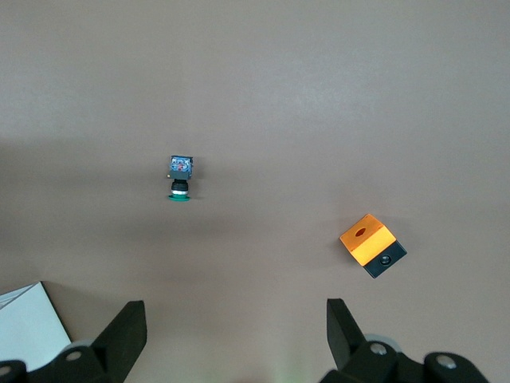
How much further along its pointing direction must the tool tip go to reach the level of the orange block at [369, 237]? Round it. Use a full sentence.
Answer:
Counting only the direction the gripper points, the orange block at [369, 237] is ahead of the jaw tips by 0.33 metres.
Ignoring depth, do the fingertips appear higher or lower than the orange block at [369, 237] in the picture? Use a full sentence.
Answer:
The fingertips are lower in the picture.
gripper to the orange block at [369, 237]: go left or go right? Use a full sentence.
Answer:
To reach the orange block at [369, 237], the hand has to go right.
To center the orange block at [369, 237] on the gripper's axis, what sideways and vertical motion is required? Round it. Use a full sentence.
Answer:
Move the gripper 0.20 metres to the right and 0.05 metres down.
